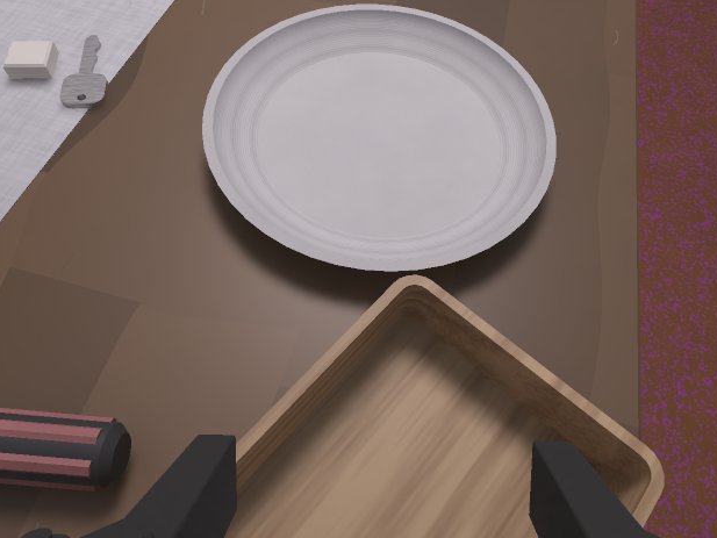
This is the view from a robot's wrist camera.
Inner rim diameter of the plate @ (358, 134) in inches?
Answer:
5.9 inches.
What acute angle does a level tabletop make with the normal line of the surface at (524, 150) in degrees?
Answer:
60°.
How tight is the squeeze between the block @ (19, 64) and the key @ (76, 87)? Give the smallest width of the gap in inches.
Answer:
0.3 inches.
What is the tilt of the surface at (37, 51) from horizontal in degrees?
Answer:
0°.
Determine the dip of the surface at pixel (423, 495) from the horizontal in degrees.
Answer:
0°.
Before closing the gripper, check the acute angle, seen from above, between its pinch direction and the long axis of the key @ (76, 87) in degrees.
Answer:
82°.
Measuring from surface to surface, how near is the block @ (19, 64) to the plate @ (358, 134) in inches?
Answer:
3.3 inches.
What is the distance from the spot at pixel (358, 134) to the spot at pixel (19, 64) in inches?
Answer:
6.4 inches.
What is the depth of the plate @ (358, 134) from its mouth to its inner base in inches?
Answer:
0.5 inches.
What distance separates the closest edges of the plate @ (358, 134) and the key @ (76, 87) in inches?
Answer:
2.1 inches.
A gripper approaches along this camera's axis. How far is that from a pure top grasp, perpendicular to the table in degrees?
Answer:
29°.
